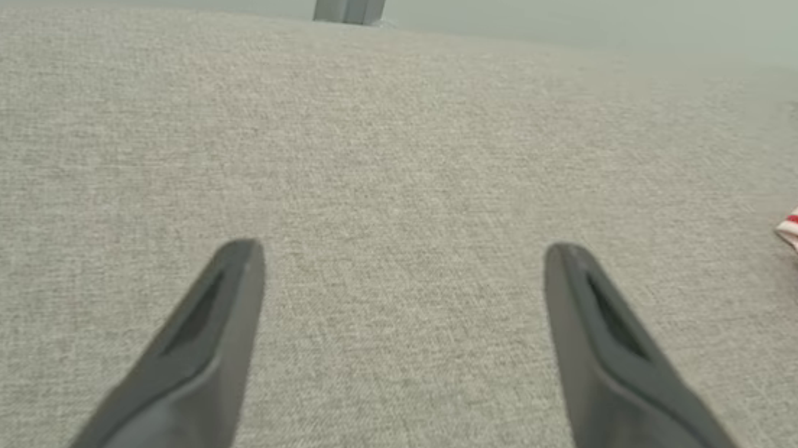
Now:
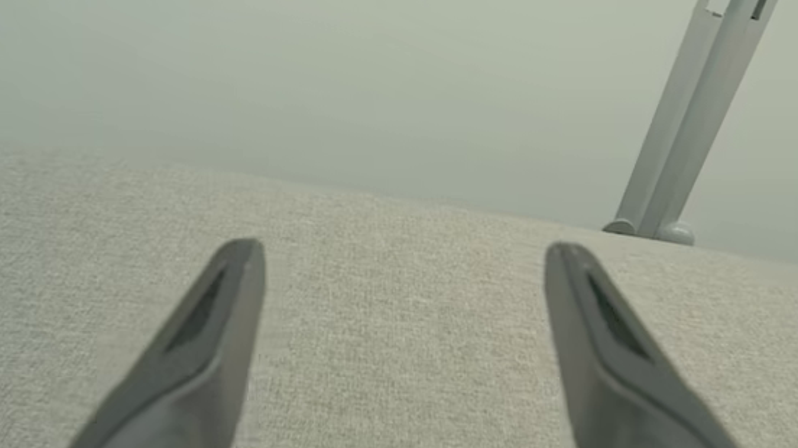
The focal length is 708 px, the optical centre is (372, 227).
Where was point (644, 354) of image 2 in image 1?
on the gripper
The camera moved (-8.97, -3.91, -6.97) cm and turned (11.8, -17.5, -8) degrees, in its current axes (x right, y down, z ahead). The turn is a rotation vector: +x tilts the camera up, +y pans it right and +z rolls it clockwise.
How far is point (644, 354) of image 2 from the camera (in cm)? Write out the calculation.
Same point in image 1: it moves with the camera, so can't triangulate
Estimated depth ≈ 8.4 cm
